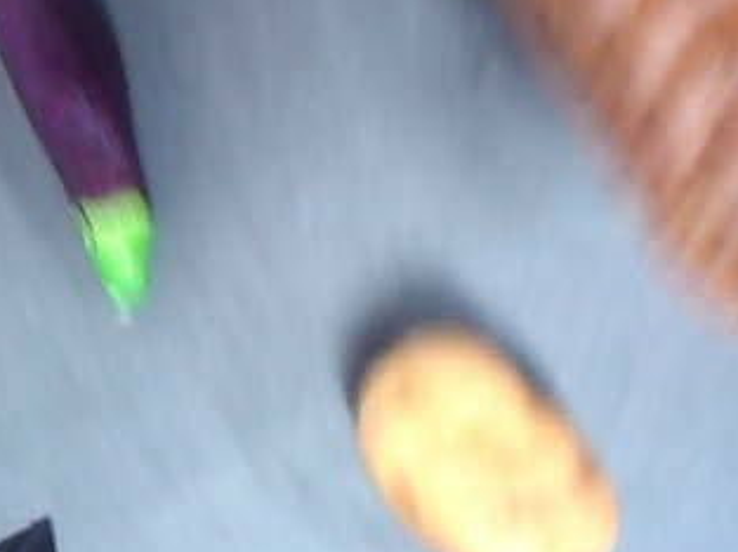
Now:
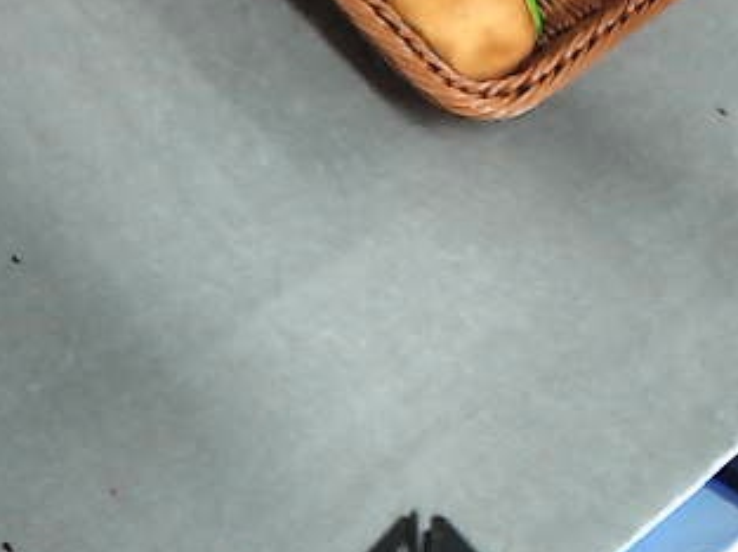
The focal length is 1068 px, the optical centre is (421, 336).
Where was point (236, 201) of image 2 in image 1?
[260, 272]
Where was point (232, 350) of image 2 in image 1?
[222, 489]
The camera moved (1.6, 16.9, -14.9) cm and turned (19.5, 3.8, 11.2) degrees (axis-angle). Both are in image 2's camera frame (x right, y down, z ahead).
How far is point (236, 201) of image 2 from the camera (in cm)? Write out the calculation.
In image 1: (260, 272)
Lens distortion: small
With the camera's turn undone = (260, 272) rotated by (-19.5, -3.8, -11.2) degrees = (205, 686)
Parallax in y = 686 - 201 = 485 px
Pixels from centre = 686 - 336 = 350 px
Depth = (focal length * move down - pixels from centre * move ahead) / parallax = (1068 * 16.9 - 350 * (-14.9)) / 485 = (18049.2 - (-5215)) / 485 = 23264.2 / 485 = 48.0 cm
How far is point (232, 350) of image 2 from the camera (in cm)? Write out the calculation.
In image 1: (222, 489)
Lens distortion: small
With the camera's turn undone = (222, 489) rotated by (-19.5, -3.8, -11.2) degrees = (195, 950)
Parallax in y = 950 - 350 = 600 px
Pixels from centre = 950 - 336 = 614 px
Depth = (focal length * move down - pixels from centre * move ahead) / parallax = (1068 * 16.9 - 614 * (-14.9)) / 600 = (18049.2 - (-9148.6)) / 600 = 27197.8 / 600 = 45.3 cm
